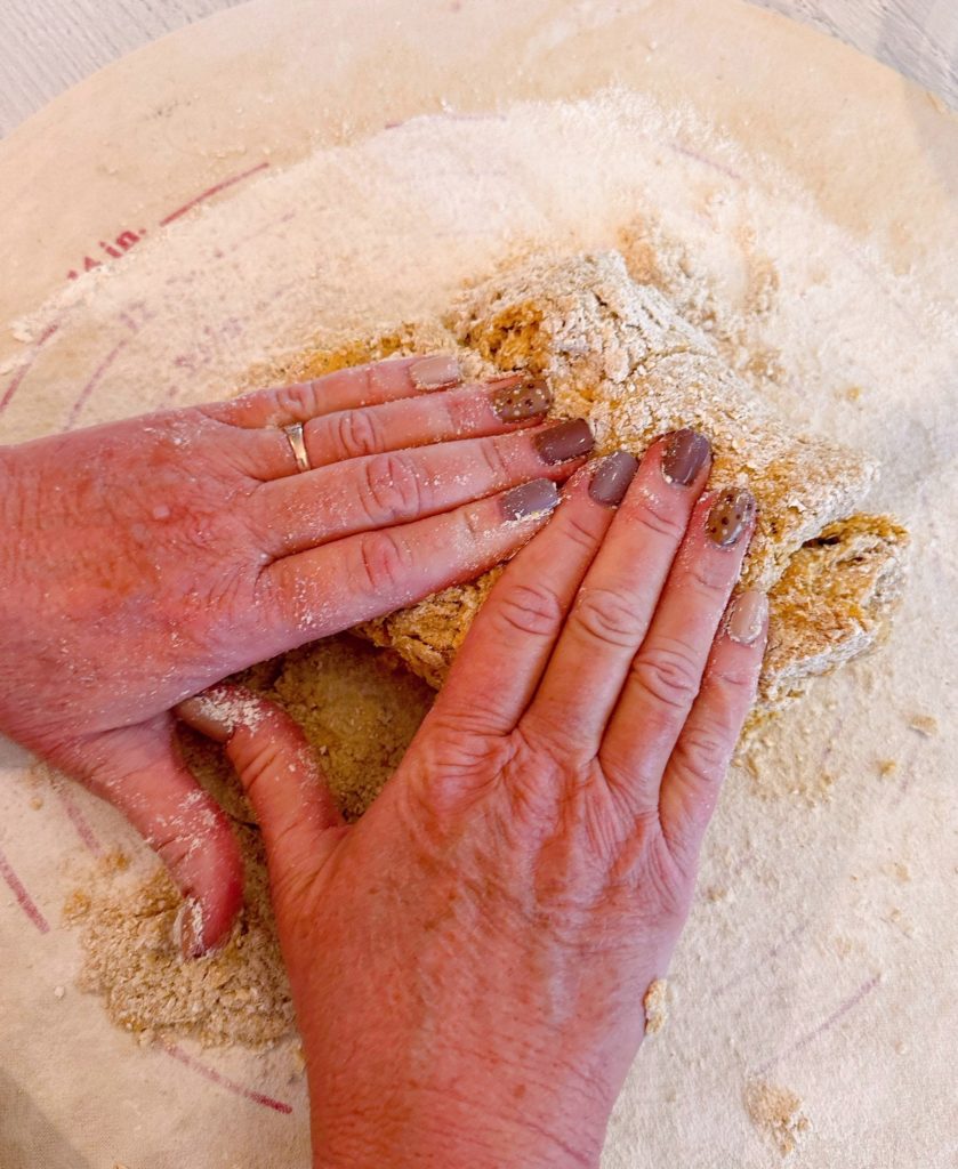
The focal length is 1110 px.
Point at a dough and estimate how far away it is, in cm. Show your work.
Pixel: (645, 401)
Edge pixels: (453, 307), (894, 606)
Size in the image = sqrt((894 - 453)^2 + (606 - 307)^2) = 533 px
Physical size ≈ 14.2 cm
Depth = focal length * physical size / size in the image = 1110 * 14.2 / 533 = 29.6 cm
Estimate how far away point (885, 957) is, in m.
0.323
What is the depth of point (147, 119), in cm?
35.8
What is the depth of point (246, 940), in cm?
29.9
